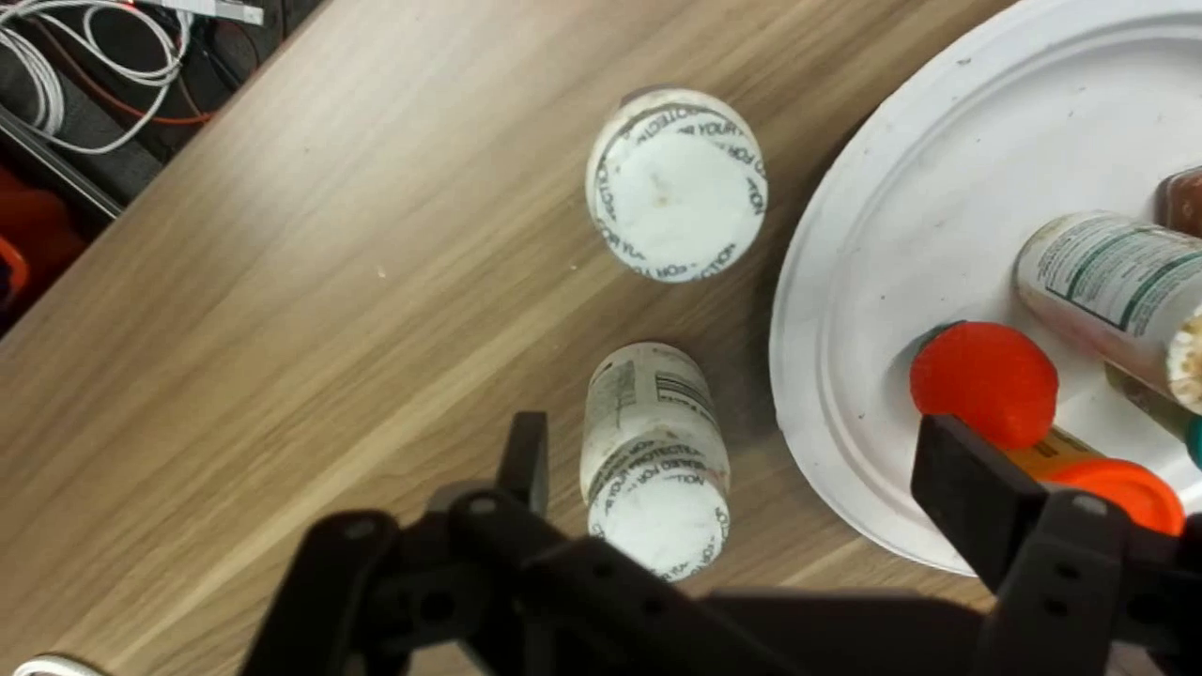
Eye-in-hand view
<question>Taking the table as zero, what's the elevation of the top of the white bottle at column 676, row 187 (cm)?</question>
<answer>8 cm</answer>
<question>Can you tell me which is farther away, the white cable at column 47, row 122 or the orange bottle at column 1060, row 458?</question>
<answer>The white cable</answer>
